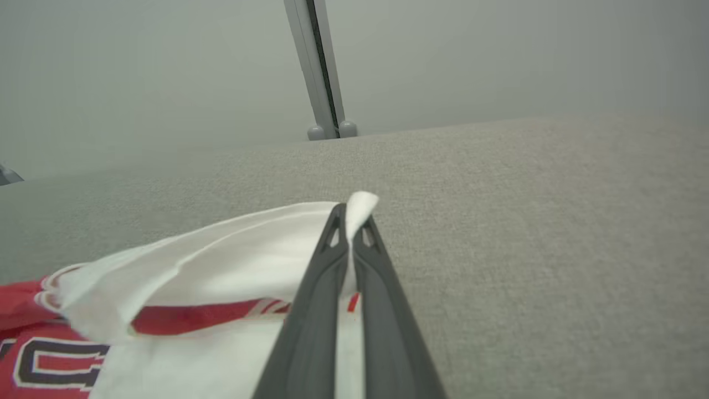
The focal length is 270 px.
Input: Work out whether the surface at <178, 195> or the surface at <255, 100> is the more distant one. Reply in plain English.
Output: That's the surface at <255, 100>.
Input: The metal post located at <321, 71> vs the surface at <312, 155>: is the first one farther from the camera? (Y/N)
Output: Y
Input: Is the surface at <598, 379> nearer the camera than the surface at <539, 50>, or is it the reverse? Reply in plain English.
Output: That would be the surface at <598, 379>.
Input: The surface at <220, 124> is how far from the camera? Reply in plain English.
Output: Approximately 0.590 m.
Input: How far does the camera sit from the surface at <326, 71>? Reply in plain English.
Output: 0.524 m from the camera.
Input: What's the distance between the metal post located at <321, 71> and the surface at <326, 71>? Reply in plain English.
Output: I get 0.010 m.
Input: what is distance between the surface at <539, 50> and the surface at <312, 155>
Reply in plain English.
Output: My estimate is 0.463 m.
